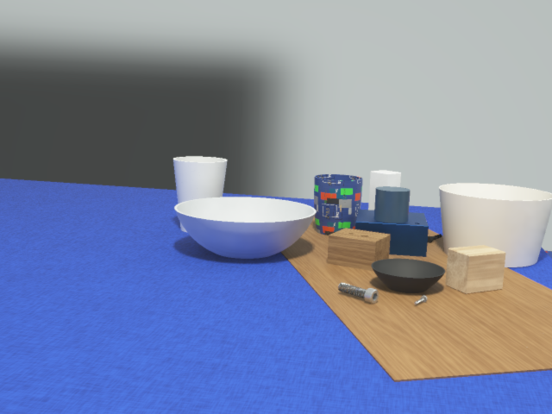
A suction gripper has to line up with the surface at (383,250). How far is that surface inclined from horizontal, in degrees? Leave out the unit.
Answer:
90
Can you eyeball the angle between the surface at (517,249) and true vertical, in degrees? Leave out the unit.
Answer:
9
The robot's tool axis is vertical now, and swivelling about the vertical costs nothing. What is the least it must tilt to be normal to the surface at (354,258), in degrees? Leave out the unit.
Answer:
90
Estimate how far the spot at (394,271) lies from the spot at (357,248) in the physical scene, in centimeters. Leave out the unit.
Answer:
6
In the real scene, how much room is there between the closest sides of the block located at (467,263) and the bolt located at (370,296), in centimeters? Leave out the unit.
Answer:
11
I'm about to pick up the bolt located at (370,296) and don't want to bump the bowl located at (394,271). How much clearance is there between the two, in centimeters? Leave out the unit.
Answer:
3
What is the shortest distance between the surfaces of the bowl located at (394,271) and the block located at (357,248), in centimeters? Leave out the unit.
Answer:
3
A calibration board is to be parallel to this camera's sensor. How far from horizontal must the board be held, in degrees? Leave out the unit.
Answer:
80
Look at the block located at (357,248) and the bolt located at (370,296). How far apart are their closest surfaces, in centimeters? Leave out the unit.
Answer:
10
